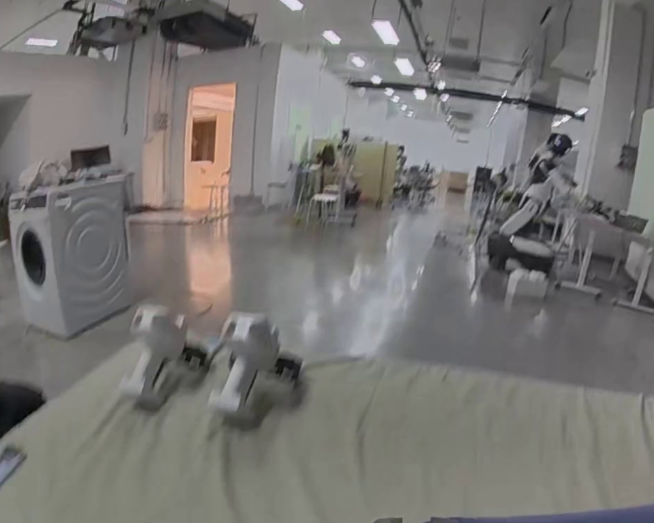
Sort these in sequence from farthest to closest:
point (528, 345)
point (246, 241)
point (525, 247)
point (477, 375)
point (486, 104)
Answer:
point (486, 104) → point (246, 241) → point (525, 247) → point (528, 345) → point (477, 375)

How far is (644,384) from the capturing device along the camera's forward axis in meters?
1.659

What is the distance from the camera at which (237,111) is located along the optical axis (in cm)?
677.0

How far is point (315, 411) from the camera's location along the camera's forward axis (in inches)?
28.03

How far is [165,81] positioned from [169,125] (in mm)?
836

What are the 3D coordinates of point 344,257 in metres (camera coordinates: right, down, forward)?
(0.172, -0.040, 4.018)

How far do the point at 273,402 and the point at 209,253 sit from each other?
361.5 centimetres

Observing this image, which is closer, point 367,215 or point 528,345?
point 528,345

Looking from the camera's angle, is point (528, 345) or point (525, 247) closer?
point (528, 345)

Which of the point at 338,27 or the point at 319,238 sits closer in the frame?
the point at 319,238

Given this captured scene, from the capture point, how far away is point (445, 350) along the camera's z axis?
212.2 centimetres

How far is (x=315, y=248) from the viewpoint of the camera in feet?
14.393

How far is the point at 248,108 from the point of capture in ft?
21.998

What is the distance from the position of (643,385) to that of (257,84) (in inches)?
271.20

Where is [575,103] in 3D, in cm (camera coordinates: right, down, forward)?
(397.8, -296.7, 563.8)

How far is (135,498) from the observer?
486 millimetres

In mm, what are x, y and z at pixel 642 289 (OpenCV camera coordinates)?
(3072, 125, 3064)

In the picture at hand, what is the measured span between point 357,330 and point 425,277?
1.345 m

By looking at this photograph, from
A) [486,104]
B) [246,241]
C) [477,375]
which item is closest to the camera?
[477,375]

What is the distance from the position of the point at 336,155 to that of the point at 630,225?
4.458 metres

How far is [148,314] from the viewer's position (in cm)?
77.5

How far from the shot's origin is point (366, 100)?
6.973 meters

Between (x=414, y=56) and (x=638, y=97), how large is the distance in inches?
151.06
